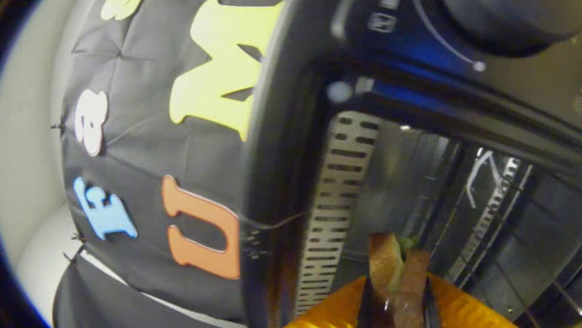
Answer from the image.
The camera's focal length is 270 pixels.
The estimated depth of the spot at column 473, row 100 from the camera is 2.0 inches.
Between the spot at column 179, row 275 and the spot at column 414, row 84, the one more in the foreground is the spot at column 414, row 84.
The z-distance from the camera to the spot at column 236, row 315 is 27.3 inches.
From the spot at column 414, row 84 to the spot at column 556, row 112 it is 1.6 inches.
Relative to the camera, the spot at column 541, row 138 sits at a depth of 2.0 inches.
In this image, the depth of the spot at column 556, row 112 is roughly 1.7 inches.
The z-distance from the camera to the spot at column 390, row 85 is 2.2 inches.
